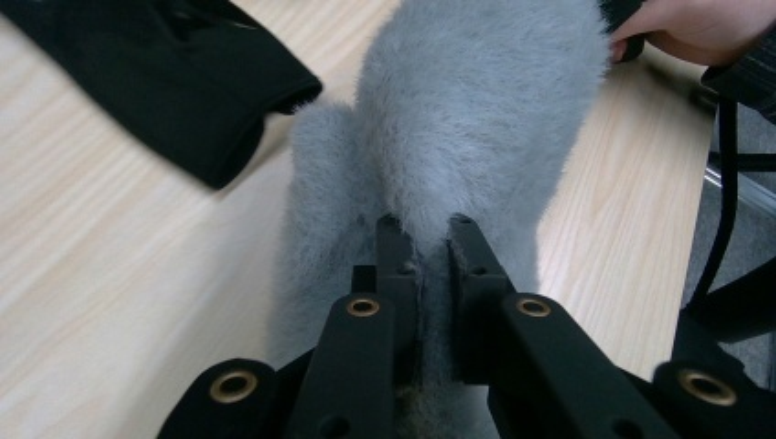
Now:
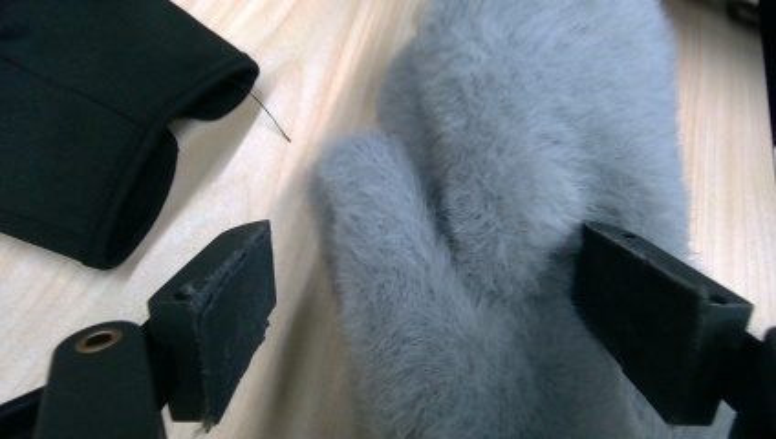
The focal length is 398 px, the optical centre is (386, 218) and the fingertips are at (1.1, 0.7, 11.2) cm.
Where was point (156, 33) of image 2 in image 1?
[267, 57]
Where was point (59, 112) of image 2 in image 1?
[210, 96]
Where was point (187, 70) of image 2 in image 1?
[281, 82]
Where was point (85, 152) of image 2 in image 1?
[218, 120]
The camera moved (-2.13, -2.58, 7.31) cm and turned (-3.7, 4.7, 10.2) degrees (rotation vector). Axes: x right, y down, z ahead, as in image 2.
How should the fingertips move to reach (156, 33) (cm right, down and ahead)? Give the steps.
Match in image 1: (267, 57)
Lens distortion: small
Without the rotation = (267, 57) rotated by (3.7, -4.7, -10.2) degrees = (196, 49)
Disparity in x = 196 - 156 = 40 px
Pixels from centre = 196 - 386 = -190 px
Depth = (focal length * move right - pixels from centre * move ahead) / disparity = (398 * (-2.13) - (-190) * 7.31) / 40 = (-847.74 - (-1388.9)) / 40 = 541.16 / 40 = 13.5 cm
Right of the camera = (x - centre x) * depth / focal length = (156 - 386) * 13.5 / 398 = -7.8 cm
Down from the camera = (y - centre y) * depth / focal length = (33 - 218) * 13.5 / 398 = -6.3 cm
Offset = (right, down, depth) - fingertips = (-7.8, -6.3, 13.5) - (1.1, 0.7, 11.2) = (-8.9, -7.0, 2.3) cm
Would the fingertips close on that exact spot? no
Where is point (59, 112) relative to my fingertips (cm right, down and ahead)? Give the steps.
Match in image 1: (210, 96)
Lens distortion: small
Without the rotation = (210, 96) rotated by (3.7, -4.7, -10.2) degrees = (143, 100)
Disparity in x = 143 - 59 = 84 px
Pixels from centre = 143 - 386 = -243 px
Depth = (focal length * move right - pixels from centre * move ahead) / disparity = (398 * (-2.13) - (-243) * 7.31) / 84 = (-847.74 - (-1776.33)) / 84 = 928.59 / 84 = 11.1 cm
Right of the camera = (x - centre x) * depth / focal length = (59 - 386) * 11.1 / 398 = -9.1 cm
Down from the camera = (y - centre y) * depth / focal length = (112 - 218) * 11.1 / 398 = -3.0 cm
Offset = (right, down, depth) - fingertips = (-9.1, -3.0, 11.1) - (1.1, 0.7, 11.2) = (-10.2, -3.7, -0.1) cm
Would the fingertips close on that exact spot? no
